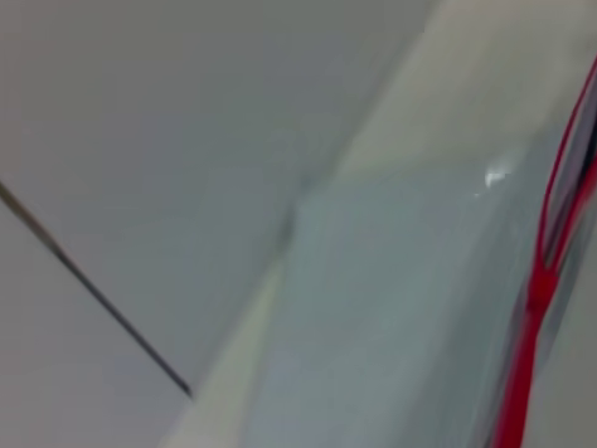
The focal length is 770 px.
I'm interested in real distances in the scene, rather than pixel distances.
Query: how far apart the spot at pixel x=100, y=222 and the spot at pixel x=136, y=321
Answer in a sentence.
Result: The straight-line distance between the spot at pixel x=100, y=222 and the spot at pixel x=136, y=321 is 55 millimeters.
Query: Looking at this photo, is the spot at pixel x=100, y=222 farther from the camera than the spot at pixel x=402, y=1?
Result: No
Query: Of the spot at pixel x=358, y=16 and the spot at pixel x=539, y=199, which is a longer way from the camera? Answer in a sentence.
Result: Of the spot at pixel x=358, y=16 and the spot at pixel x=539, y=199, the more remote from the camera is the spot at pixel x=358, y=16.
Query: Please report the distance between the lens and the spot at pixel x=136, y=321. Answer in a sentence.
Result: The camera sees the spot at pixel x=136, y=321 at a depth of 376 millimeters.
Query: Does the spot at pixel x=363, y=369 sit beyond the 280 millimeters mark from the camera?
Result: Yes
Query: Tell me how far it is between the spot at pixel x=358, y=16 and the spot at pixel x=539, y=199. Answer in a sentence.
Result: A straight line from the spot at pixel x=358, y=16 to the spot at pixel x=539, y=199 would be 180 millimeters long.
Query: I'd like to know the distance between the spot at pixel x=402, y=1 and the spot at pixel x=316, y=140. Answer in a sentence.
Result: The estimated distance from the spot at pixel x=316, y=140 to the spot at pixel x=402, y=1 is 119 millimeters.
